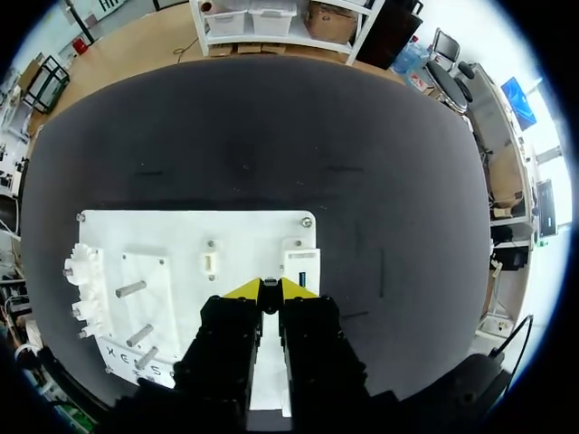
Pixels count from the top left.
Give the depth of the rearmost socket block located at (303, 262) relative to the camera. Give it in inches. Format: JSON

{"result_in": 5.8}

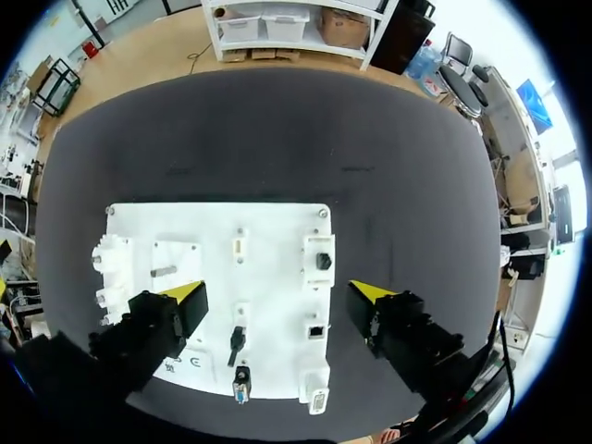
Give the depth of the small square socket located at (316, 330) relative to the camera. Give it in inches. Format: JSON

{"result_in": 6.7}

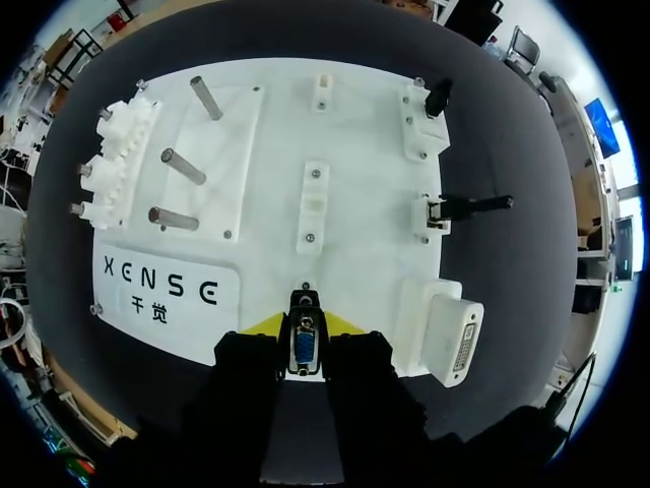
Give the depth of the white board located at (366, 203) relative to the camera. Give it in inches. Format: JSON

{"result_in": 5.3}

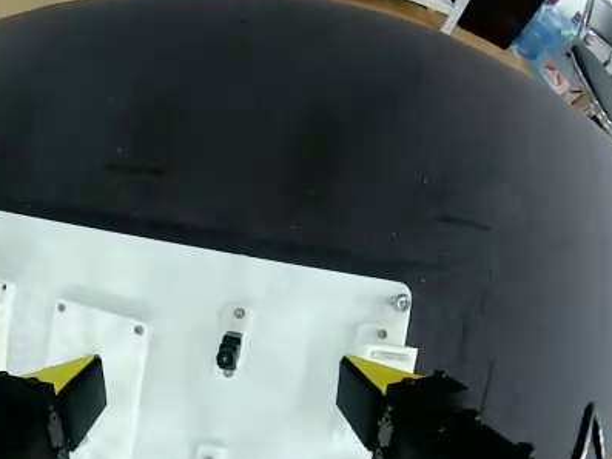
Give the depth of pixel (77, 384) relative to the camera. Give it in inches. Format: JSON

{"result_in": 2.9}

